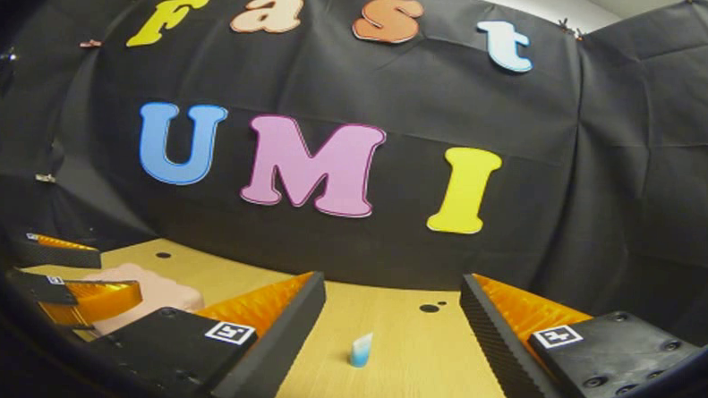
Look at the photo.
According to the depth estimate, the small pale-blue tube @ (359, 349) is 43.4 cm from the camera.
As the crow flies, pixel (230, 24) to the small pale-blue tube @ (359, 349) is 113.2 cm.
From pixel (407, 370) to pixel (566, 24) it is 142.1 cm.
